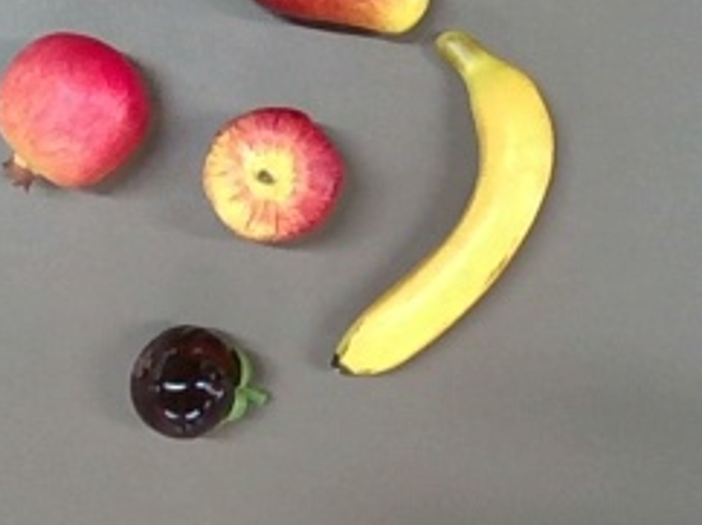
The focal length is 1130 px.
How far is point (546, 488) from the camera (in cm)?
64.4
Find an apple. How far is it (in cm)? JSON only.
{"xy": [271, 163], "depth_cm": 56.5}
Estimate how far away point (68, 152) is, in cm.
57.1
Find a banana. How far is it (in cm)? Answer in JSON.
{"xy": [459, 271], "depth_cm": 59.2}
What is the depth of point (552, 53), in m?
0.606
